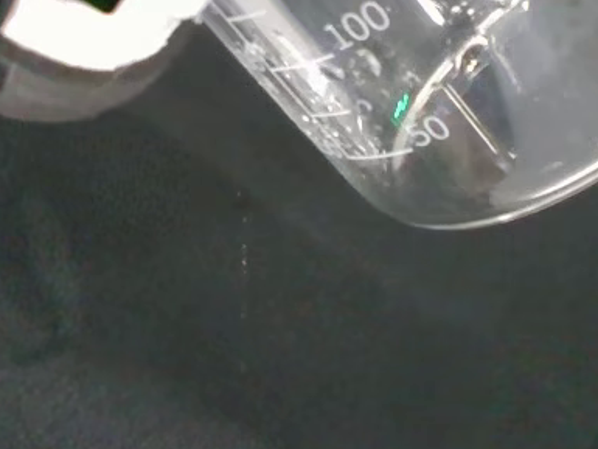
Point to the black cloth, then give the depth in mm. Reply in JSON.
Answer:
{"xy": [182, 429], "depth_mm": 275}

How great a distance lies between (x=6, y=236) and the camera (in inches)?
9.77

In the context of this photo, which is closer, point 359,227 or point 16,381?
point 16,381

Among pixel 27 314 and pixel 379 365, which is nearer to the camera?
pixel 27 314

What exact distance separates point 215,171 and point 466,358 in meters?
0.111

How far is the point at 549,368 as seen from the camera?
0.337 metres

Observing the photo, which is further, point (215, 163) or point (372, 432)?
point (372, 432)

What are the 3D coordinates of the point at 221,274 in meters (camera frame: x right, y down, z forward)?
(-0.023, 0.015, 0.277)

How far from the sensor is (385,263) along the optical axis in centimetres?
30.2

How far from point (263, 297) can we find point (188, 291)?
24 millimetres

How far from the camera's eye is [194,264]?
27.3 cm

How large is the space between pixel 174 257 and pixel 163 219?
0.037ft

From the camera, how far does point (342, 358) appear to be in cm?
29.8

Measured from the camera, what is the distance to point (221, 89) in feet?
0.891

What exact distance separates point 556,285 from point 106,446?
166 millimetres

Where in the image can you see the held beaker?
(477,41)

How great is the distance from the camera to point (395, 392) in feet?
1.011

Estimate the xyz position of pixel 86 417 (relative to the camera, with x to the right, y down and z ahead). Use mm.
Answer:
(-58, 53, 262)

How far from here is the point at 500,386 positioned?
32.8 centimetres
